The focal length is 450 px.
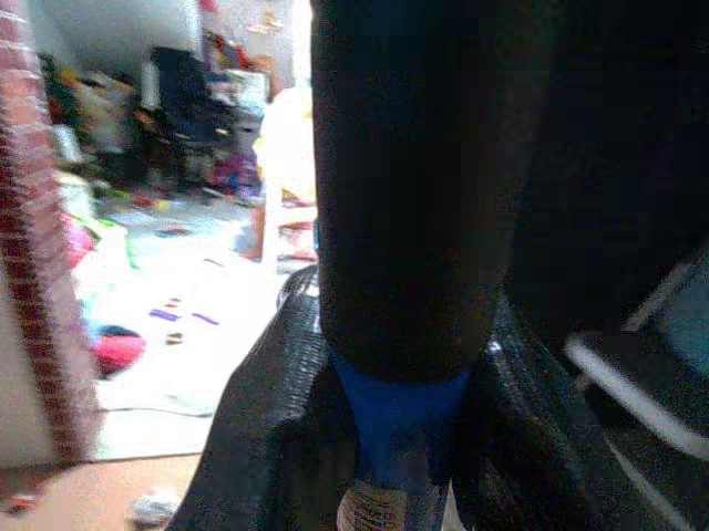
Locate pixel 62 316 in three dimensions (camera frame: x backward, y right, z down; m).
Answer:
(-1.003, -0.655, 0.127)

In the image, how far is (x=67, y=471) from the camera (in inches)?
42.01

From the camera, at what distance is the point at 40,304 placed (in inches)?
36.40

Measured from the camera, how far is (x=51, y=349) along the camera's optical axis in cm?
95.8

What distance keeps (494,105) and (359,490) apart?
0.060 meters

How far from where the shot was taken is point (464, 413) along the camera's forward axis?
0.067 meters

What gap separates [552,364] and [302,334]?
0.040 m

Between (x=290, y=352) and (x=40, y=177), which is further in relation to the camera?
(x=40, y=177)

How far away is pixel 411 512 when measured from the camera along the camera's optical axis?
0.078m

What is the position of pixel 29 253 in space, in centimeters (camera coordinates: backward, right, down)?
(-89.1, -64.7, -1.3)

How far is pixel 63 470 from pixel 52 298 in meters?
0.437

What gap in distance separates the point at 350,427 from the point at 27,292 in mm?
1081

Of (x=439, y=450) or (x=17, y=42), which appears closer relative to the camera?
(x=439, y=450)

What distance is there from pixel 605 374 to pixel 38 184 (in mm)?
1231

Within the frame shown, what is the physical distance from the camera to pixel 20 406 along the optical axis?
1.001 m

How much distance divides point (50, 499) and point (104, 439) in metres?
0.181

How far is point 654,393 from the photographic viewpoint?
0.857 meters

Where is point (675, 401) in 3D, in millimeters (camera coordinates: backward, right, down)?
(-844, 603, 265)

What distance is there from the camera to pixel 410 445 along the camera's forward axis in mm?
66

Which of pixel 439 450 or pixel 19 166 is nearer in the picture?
pixel 439 450

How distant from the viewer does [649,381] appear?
887mm
